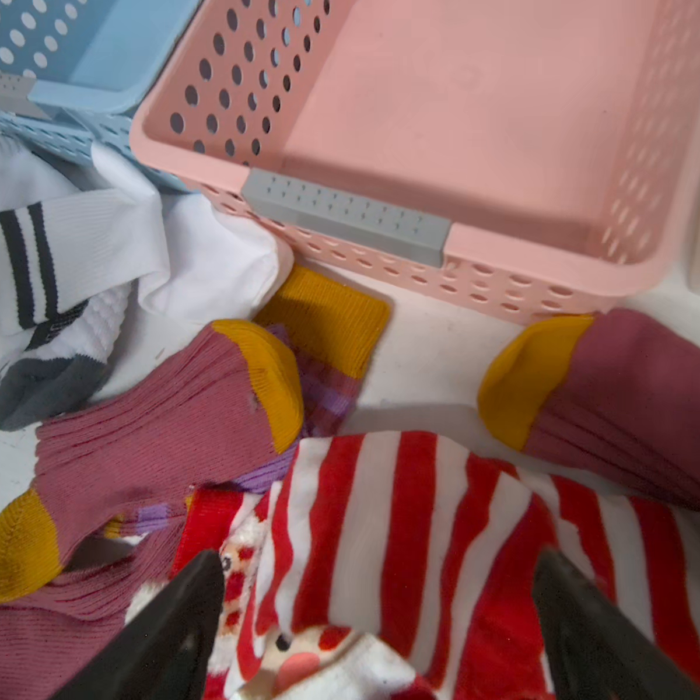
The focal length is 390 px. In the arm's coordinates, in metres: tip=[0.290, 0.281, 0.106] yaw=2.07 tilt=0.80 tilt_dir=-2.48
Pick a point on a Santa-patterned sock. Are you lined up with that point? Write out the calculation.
Santa-patterned sock: at (389, 497)
Going straight down, the gripper lands at: (395, 549)
Error right in the picture: about -0.004 m
Error up in the picture: about 0.014 m
Picture right, in the arm's axes = (cos(yaw), sin(yaw)) = (cos(2.07), sin(2.07)) = (-0.479, 0.878)
Picture up, in the arm's axes = (-sin(yaw), cos(yaw)) = (-0.878, -0.479)
Move = error right * picture right + error up * picture up = -0.004 * (-0.479, 0.878) + 0.014 * (-0.878, -0.479) = (-0.010, -0.010) m
New position = tip + move = (0.290, 0.281) + (-0.010, -0.010) = (0.280, 0.271) m
Distance to move = sqrt((-0.010)^2 + (-0.010)^2) = 0.014 m
Lined up (within 0.02 m)? 0.014 < 0.02, so yes
